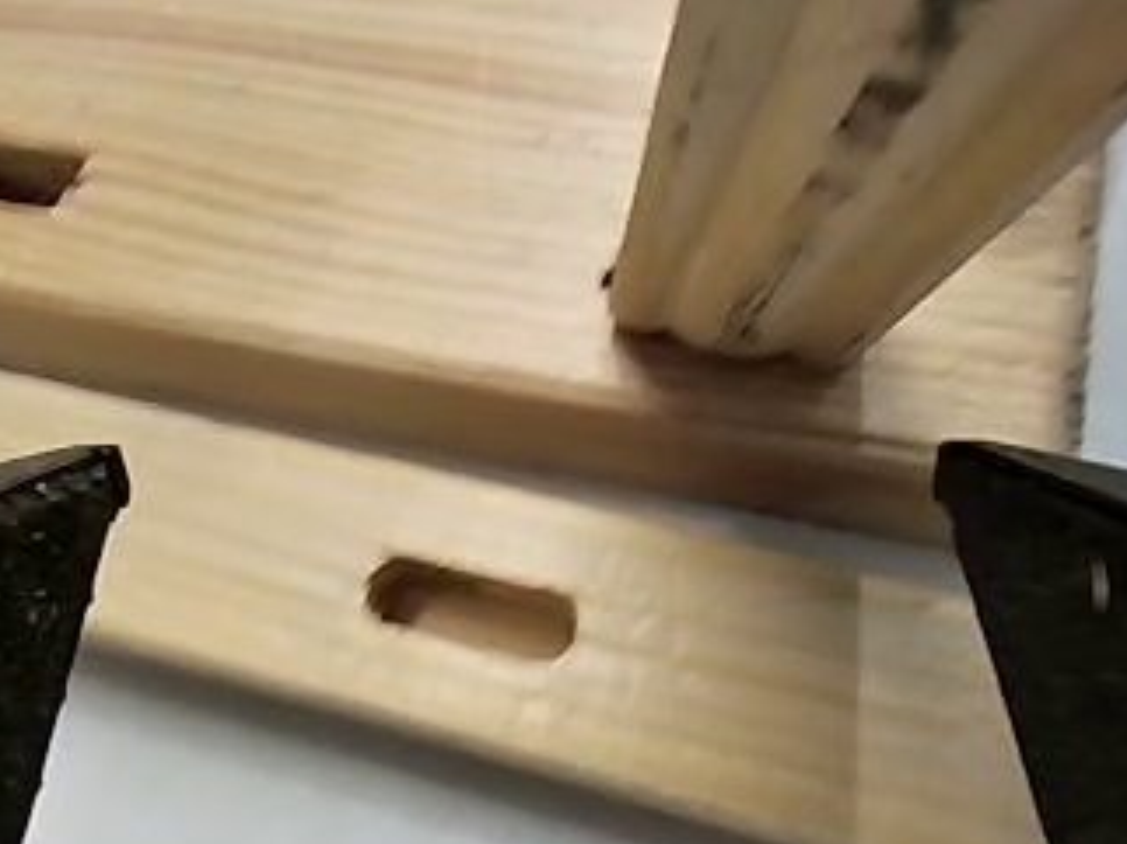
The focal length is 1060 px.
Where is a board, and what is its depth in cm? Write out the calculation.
Position in the image: (771, 698)
Opposite edges: (448, 745), (522, 493)
Apparent size = sqrt((522 - 448)^2 + (745 - 493)^2) = 263 px
Actual size: about 3.5 cm
Distance from the camera = focal length * actual size / apparent size = 1060 * 3.5 / 263 = 14.1 cm
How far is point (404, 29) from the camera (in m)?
0.19
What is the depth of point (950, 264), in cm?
11.6
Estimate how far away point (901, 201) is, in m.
0.10
